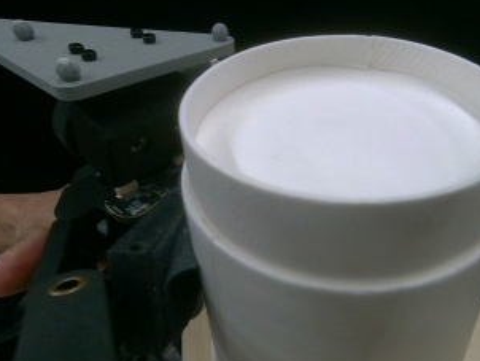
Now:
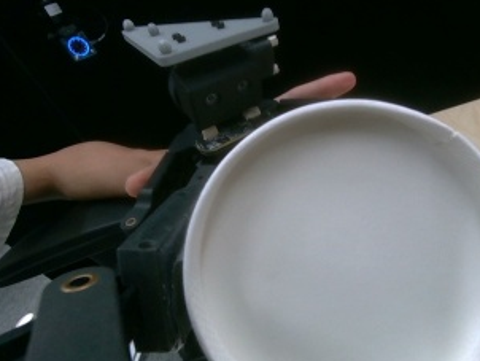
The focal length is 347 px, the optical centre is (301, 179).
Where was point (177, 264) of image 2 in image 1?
on the gripper
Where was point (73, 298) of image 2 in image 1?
on the gripper
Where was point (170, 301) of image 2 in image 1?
on the gripper
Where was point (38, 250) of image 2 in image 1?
out of view
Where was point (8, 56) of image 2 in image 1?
out of view
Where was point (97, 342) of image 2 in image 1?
on the gripper
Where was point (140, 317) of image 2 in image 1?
on the gripper
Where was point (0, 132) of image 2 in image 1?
out of view
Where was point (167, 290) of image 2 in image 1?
on the gripper
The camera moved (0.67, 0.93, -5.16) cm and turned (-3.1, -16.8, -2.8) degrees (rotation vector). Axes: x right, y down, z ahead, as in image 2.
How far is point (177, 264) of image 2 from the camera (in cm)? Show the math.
Match in image 1: it moves with the camera, so can't triangulate
Estimated depth: about 7.2 cm
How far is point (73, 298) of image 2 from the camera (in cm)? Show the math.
Match in image 1: it moves with the camera, so can't triangulate
Estimated depth: about 5.8 cm
